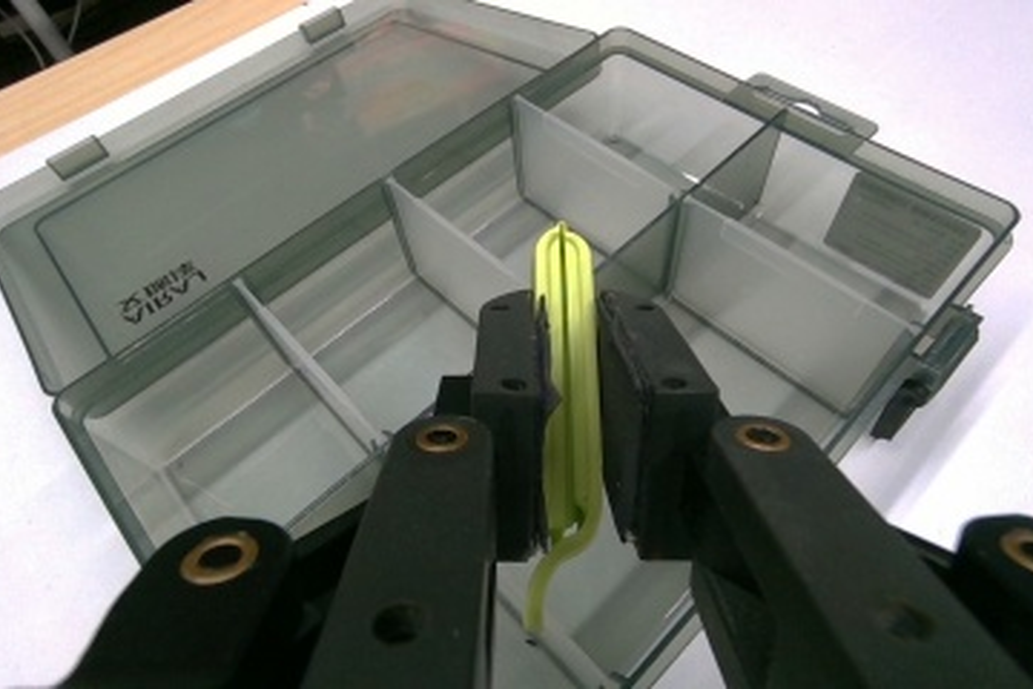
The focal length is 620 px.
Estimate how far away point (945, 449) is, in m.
0.158
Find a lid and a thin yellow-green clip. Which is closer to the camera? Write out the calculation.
Lid: pixel (150, 211), depth ≈ 22.2 cm
Thin yellow-green clip: pixel (563, 291), depth ≈ 9.8 cm
Compare the depths: 9.8 < 22.2
Closer: thin yellow-green clip
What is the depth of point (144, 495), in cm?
14.5
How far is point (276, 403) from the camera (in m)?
0.177
